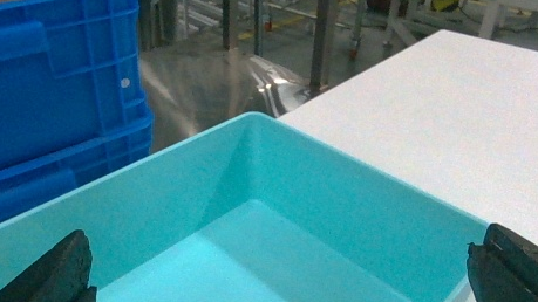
<question>How far across, left or right, is the blue box at (246, 282) from the jaws? Give it in meters. Digits only. Positive means right.</question>
<answer>-0.005</answer>
<question>if the hand moves 0.43 m straight ahead, does it still fall short of the blue box at (246, 282)
Reply YES or NO.</question>
<answer>NO.</answer>
